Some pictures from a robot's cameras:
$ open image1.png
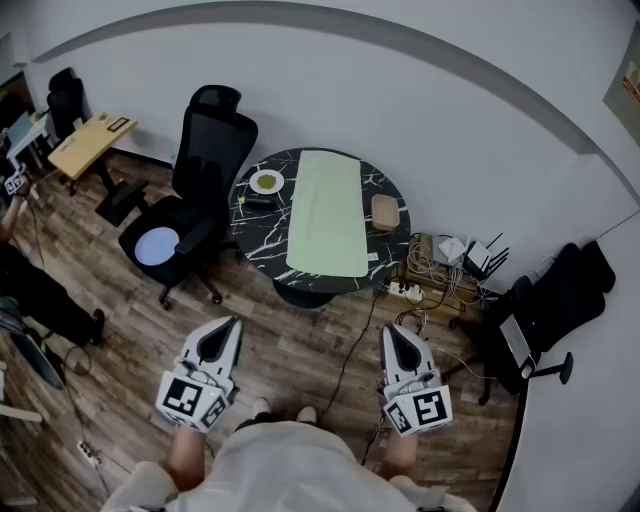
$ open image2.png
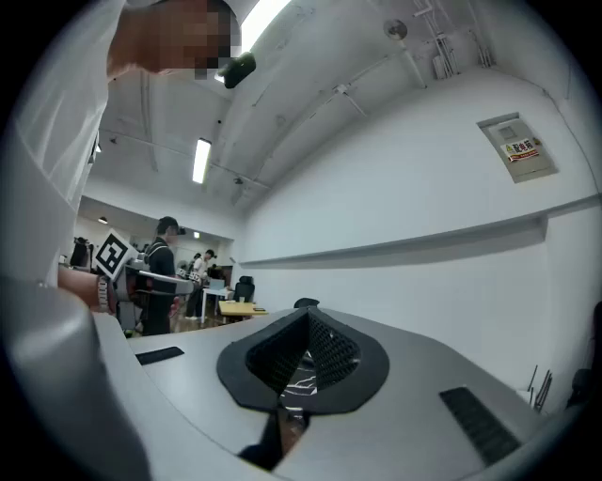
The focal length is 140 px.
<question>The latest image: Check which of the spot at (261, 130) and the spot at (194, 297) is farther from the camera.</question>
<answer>the spot at (194, 297)</answer>
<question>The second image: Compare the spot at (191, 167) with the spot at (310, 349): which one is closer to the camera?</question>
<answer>the spot at (310, 349)</answer>
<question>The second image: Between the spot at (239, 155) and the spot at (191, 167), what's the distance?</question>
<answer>1.49 metres</answer>
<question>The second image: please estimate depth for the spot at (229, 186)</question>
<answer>3.41 metres</answer>
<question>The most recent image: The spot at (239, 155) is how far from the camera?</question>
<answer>2.42 metres</answer>
